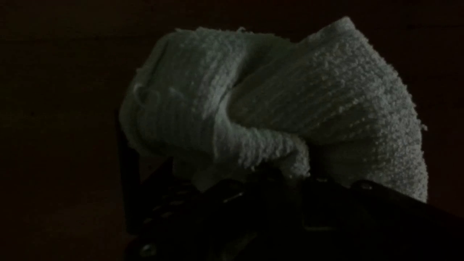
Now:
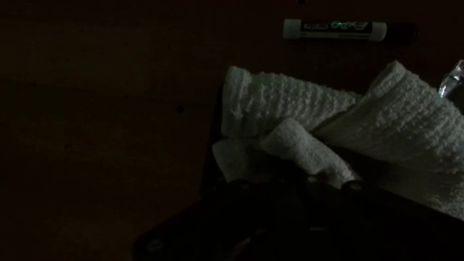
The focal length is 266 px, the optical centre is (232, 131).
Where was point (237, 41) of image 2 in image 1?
out of view
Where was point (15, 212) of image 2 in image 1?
out of view
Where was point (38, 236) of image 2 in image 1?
[13, 239]
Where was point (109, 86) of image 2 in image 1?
[76, 32]
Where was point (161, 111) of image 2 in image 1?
[142, 52]
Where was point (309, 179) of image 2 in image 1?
on the gripper
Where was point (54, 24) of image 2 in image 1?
out of view
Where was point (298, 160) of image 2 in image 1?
moved
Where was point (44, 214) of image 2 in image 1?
[16, 210]
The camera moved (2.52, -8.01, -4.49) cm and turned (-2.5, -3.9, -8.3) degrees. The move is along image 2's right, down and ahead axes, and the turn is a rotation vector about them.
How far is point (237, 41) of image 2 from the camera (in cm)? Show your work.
Same point in image 1: out of view, so can't triangulate
Estimated depth ≈ 28.5 cm
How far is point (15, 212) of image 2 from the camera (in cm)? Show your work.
Same point in image 1: out of view, so can't triangulate
Estimated depth ≈ 41.0 cm
